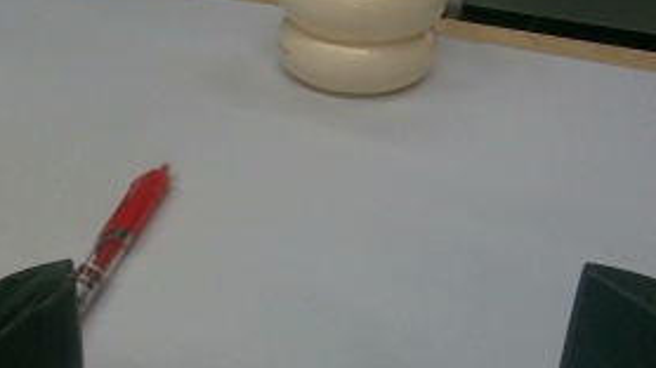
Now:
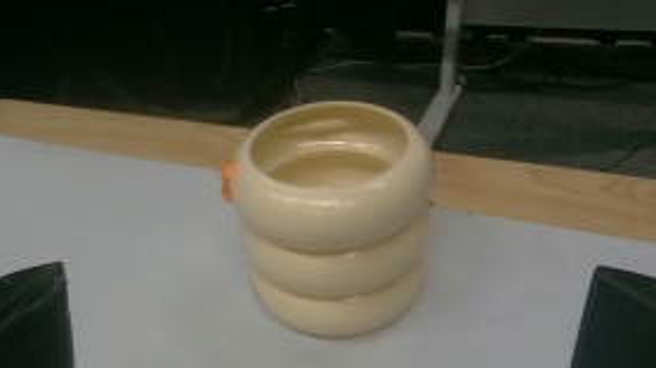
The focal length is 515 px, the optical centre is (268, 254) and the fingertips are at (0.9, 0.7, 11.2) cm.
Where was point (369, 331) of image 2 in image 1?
[380, 93]
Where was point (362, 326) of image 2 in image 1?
[374, 86]
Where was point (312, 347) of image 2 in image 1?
[327, 103]
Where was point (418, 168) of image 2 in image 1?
out of view
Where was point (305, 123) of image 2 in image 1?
out of view
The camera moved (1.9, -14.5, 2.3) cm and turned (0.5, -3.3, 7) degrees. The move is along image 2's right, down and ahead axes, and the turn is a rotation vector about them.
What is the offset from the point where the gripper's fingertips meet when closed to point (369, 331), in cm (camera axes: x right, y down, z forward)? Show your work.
Same point in image 1: (380, 93)
Lens distortion: small
Without the rotation = (380, 93) rotated by (-0.5, 3.3, -7) degrees = (391, 81)
Shift in y = 81 - 331 = -250 px
Pixels from centre = 81 - 254 = -173 px
Depth = (focal length * move down - pixels from centre * move ahead) / shift = (515 * (-14.5) - (-173) * 2.3) / (-250) = (-7467.5 - (-397.9)) / (-250) = -7069.6 / (-250) = 28.3 cm
Right of the camera = (x - centre x) * depth / focal length = (369 - 268) * 28.3 / 515 = 5.6 cm
Down from the camera = (y - centre y) * depth / focal length = (331 - 254) * 28.3 / 515 = 4.2 cm
Offset = (right, down, depth) - fingertips = (5.6, 4.2, 28.3) - (0.9, 0.7, 11.2) = (4.7, 3.5, 17.1) cm
If I closed now, would that point be between the fingertips? no
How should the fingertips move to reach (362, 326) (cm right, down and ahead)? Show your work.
Same point in image 1: (374, 86)
Lens distortion: small
Without the rotation = (374, 86) rotated by (-0.5, 3.3, -7) degrees = (384, 75)
Shift in y = 75 - 326 = -251 px
Pixels from centre = 75 - 254 = -179 px
Depth = (focal length * move down - pixels from centre * move ahead) / shift = (515 * (-14.5) - (-179) * 2.3) / (-251) = (-7467.5 - (-411.7)) / (-251) = -7055.8 / (-251) = 28.1 cm
Right of the camera = (x - centre x) * depth / focal length = (362 - 268) * 28.1 / 515 = 5.1 cm
Down from the camera = (y - centre y) * depth / focal length = (326 - 254) * 28.1 / 515 = 3.9 cm
Offset = (right, down, depth) - fingertips = (5.1, 3.9, 28.1) - (0.9, 0.7, 11.2) = (4.2, 3.2, 16.9) cm
If I closed now, would that point be between the fingertips? no
